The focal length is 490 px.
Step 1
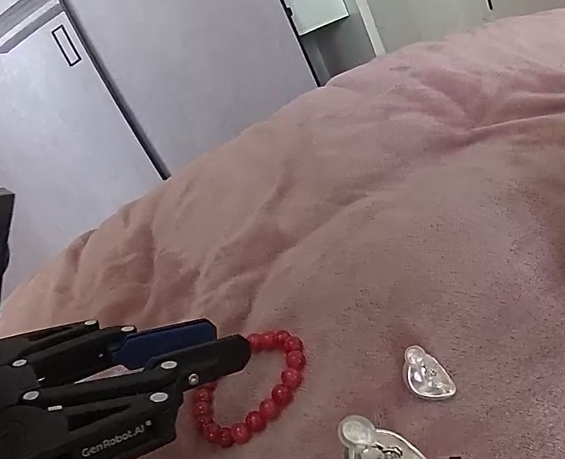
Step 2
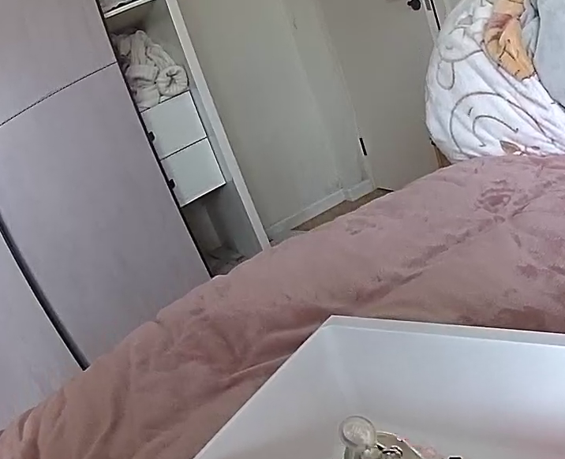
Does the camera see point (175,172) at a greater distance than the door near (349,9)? No
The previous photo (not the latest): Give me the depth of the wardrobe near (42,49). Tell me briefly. 1.31 meters from the camera.
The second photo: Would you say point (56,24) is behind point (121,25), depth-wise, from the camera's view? No
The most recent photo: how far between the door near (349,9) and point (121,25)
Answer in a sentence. That's roughly 1.04 meters.
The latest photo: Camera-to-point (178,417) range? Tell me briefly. Depth: 0.46 meters.
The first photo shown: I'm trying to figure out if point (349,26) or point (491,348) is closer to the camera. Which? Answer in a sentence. It looks like point (491,348) is nearer.
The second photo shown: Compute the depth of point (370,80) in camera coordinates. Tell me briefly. 2.30 meters from the camera.
